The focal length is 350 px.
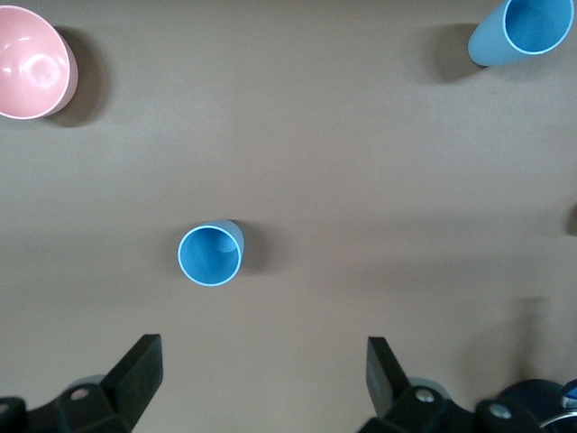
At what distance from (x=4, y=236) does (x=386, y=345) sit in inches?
24.68

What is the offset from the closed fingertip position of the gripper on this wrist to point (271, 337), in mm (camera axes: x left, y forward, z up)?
(20, 406, -136)

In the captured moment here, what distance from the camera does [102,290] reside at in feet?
1.817

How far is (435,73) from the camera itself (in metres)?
0.496

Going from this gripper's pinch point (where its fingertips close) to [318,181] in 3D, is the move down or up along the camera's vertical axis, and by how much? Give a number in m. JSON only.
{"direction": "up", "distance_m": 0.114}

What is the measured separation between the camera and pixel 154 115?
0.505m

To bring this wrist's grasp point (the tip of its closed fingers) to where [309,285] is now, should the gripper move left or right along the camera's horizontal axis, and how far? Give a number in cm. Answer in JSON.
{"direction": "right", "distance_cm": 4.1}

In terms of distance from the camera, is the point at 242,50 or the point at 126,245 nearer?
the point at 242,50

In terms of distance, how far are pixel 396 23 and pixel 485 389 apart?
0.602 meters

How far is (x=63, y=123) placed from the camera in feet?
1.661

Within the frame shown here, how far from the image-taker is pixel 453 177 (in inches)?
20.57

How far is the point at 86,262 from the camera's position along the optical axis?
54.5 centimetres

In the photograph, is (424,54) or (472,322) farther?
(472,322)

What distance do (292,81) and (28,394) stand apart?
67.4 centimetres

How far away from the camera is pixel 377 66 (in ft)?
1.620

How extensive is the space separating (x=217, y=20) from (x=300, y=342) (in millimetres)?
502

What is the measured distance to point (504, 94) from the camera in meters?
0.501

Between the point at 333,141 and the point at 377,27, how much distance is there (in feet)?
0.548

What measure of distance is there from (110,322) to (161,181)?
0.250 meters

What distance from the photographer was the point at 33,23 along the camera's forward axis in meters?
0.448

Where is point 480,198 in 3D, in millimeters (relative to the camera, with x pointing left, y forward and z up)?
(-288, 528, 29)

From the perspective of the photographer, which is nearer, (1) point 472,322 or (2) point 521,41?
(2) point 521,41

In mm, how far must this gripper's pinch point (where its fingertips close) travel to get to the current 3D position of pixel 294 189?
376

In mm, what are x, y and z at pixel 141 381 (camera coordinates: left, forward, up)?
(56, 129, -61)

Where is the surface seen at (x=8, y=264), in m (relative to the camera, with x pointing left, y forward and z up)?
(0.446, 0.546, -0.074)
